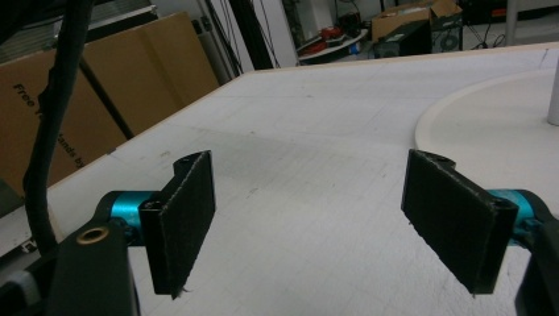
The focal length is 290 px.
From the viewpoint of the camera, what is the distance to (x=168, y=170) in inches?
16.09

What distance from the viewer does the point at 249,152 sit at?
37.3 cm

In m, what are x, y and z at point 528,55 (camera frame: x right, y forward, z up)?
(0.295, 0.338, 0.121)

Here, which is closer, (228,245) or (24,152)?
(228,245)

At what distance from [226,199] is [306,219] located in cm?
10.1

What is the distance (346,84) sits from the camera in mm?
458

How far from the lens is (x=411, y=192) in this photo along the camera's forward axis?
9.8cm

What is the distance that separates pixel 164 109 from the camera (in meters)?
2.097

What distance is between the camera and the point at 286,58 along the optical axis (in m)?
2.536

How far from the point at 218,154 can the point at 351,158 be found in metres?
0.192

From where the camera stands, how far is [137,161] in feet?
1.594

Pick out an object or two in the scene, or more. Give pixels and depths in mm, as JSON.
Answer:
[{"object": "gridded white mat", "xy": [317, 144], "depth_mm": 332}]

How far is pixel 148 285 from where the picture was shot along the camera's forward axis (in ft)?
0.764

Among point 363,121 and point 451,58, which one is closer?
point 363,121

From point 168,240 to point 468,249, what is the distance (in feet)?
0.242

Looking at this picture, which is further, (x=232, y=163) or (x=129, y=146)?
(x=129, y=146)

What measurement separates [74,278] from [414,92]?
1.254ft

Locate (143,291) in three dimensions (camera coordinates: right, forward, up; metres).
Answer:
(-0.110, 0.229, -0.108)
